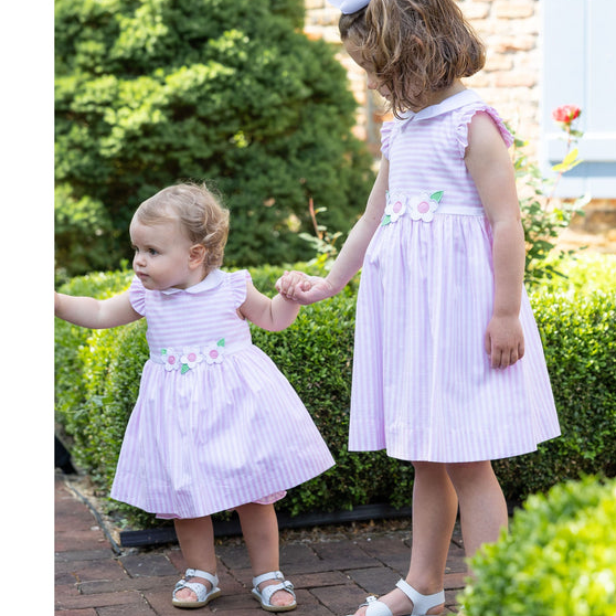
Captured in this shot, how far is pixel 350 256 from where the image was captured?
9.23ft

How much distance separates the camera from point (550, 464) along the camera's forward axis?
3725 mm

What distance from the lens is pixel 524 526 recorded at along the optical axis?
1.44 m

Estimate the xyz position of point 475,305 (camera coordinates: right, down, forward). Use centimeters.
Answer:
(39, -1, 248)

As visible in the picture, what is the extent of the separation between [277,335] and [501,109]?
322 cm

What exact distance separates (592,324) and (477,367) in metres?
1.42

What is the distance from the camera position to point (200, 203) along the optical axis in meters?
2.85

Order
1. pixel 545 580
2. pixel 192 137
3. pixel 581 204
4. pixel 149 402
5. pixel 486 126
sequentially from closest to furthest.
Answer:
pixel 545 580
pixel 486 126
pixel 149 402
pixel 581 204
pixel 192 137

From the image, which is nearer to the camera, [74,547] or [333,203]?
[74,547]

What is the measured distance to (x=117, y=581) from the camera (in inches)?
124

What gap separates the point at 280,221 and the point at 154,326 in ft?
10.1

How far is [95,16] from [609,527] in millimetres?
5009

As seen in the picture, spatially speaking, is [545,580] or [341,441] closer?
[545,580]

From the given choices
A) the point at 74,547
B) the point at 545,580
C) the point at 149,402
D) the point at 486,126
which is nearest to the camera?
the point at 545,580

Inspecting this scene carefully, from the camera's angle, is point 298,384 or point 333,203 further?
point 333,203

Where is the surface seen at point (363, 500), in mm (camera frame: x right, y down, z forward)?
(191, 656, 3628)

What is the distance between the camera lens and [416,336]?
2.51 meters

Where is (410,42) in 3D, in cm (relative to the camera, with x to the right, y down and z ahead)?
(24, -63, 248)

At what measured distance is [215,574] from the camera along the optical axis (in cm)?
299

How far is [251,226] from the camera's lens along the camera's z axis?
5796 mm

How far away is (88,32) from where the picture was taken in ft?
18.7

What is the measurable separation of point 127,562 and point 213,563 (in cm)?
43

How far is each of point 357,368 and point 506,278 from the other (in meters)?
0.47
